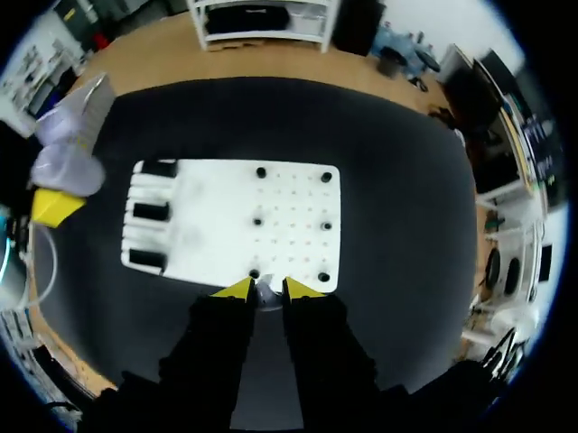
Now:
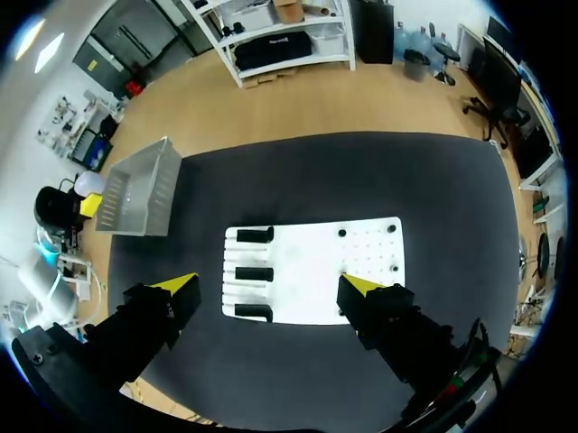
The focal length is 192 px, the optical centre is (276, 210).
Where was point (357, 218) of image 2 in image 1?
[283, 160]
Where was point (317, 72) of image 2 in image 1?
[285, 48]
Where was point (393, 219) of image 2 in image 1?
[329, 167]
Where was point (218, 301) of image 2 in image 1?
[117, 247]
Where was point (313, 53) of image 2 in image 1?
[287, 29]
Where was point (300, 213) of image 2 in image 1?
[217, 148]
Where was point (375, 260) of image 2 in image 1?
[301, 212]
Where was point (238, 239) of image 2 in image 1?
[143, 171]
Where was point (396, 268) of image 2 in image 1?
[328, 226]
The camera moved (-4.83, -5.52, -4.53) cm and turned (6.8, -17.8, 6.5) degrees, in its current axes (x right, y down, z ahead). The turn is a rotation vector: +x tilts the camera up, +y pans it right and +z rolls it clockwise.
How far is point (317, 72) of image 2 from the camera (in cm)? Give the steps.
Match in image 1: (285, 48)
Lens distortion: too large to triangulate
Estimated depth ≈ 142.7 cm
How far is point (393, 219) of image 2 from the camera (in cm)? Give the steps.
Match in image 1: (329, 167)
Lens distortion: too large to triangulate
Estimated depth ≈ 26.0 cm
